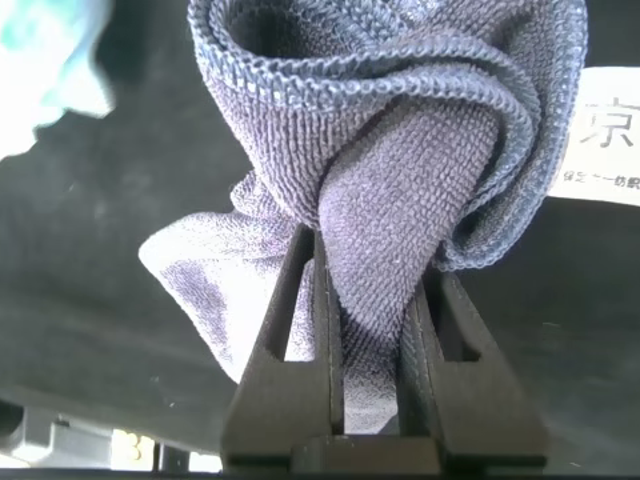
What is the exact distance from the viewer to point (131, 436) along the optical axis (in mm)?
396

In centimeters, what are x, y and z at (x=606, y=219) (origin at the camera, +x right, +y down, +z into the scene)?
(12.3, -0.9, 18.3)

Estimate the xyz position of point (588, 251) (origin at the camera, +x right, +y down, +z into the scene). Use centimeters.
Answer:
(12.1, 0.5, 19.2)

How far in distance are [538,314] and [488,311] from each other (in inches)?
0.92

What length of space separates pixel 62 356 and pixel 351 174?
1.178 ft

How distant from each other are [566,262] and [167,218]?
8.36 inches

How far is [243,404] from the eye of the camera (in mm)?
76

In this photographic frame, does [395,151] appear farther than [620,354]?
No

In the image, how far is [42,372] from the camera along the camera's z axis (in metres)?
0.380

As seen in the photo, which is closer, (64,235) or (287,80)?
(287,80)

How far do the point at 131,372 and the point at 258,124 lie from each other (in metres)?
0.310

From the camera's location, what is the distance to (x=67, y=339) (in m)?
0.344

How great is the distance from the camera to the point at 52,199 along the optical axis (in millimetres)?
273

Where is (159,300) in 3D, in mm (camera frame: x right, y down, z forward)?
(-107, 41, 291)

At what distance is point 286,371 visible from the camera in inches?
3.18

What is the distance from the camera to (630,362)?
21.3 cm

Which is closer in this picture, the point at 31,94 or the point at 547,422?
the point at 31,94

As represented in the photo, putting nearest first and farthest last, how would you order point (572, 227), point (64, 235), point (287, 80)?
point (287, 80), point (572, 227), point (64, 235)

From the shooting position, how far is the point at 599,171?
17.3 cm

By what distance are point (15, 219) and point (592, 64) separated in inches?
13.30

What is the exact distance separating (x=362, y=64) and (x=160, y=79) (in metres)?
0.158

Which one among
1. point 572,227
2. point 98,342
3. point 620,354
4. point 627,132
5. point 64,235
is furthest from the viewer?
point 98,342

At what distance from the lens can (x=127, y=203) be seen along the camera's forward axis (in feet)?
0.846
